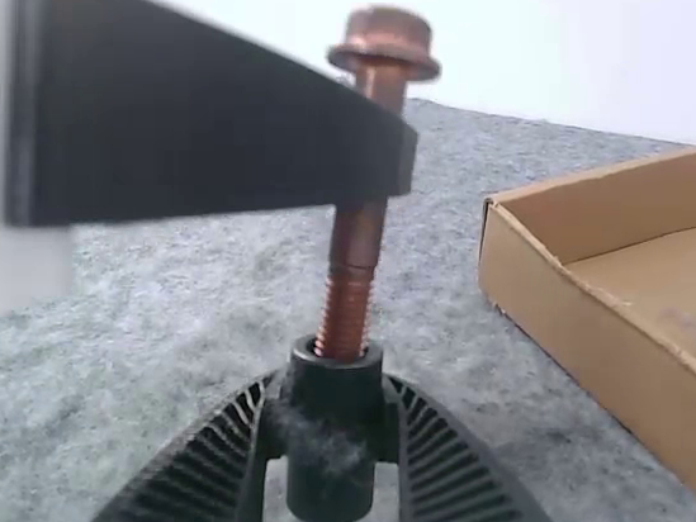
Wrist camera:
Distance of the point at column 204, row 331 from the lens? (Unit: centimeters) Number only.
23.3
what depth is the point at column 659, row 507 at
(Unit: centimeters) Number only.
15.4
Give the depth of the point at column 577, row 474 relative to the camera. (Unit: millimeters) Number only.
165
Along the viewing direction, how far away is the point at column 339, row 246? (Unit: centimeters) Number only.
10.6
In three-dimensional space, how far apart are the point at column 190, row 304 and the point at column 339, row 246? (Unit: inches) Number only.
6.2
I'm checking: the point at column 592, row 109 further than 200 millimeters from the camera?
Yep
